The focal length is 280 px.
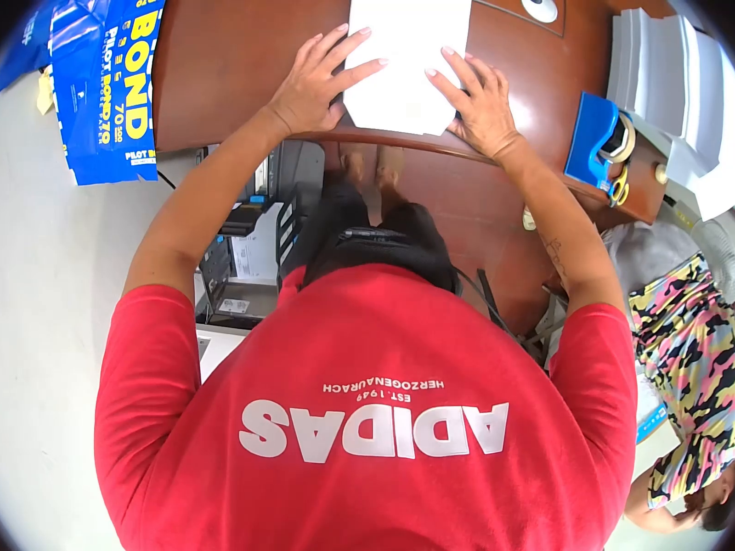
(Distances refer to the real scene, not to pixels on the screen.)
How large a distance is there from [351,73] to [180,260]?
27.6cm

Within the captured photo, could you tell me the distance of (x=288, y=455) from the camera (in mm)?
146

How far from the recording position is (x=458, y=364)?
210 millimetres

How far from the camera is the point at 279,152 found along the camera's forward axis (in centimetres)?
74.3

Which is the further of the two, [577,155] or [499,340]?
[577,155]

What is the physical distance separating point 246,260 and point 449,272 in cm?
74.0

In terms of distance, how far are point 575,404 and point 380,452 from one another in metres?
0.161

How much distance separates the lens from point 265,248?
0.889 metres

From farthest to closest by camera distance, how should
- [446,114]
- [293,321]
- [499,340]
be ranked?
[446,114] → [293,321] → [499,340]

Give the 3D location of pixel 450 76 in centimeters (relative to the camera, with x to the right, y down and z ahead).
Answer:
(10.5, -25.4, 28.0)

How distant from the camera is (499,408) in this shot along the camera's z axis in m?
0.175

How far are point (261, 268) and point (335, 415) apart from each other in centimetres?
82.3

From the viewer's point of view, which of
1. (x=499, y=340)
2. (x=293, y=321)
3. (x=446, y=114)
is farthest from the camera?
(x=446, y=114)

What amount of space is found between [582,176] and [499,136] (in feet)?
0.557

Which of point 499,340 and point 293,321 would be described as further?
point 293,321

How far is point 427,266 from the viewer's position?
1.236ft

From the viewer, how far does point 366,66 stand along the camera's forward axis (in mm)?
263

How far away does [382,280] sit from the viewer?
312mm

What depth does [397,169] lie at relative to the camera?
1126 millimetres

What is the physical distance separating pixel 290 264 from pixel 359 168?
2.136 feet

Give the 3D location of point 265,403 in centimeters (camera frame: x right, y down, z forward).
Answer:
(-6.8, 8.5, 16.6)

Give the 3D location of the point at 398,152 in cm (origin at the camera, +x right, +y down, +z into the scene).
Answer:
(12.7, -50.8, 108.2)
